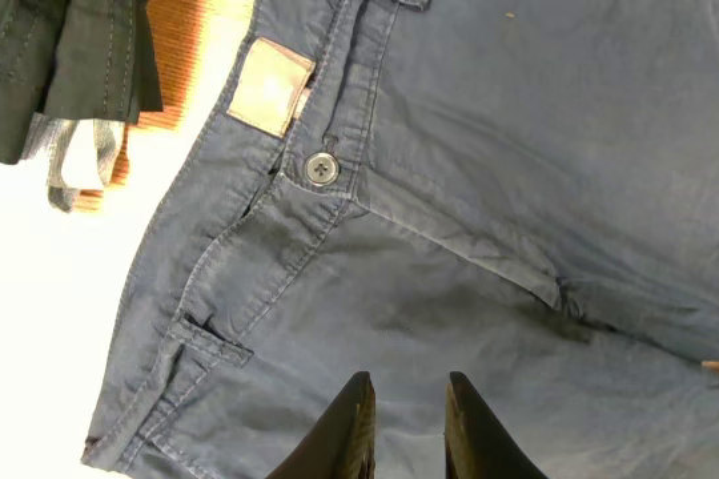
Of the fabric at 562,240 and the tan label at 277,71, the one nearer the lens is the tan label.
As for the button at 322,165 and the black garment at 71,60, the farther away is the button.
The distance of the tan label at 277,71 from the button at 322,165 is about 2 inches.
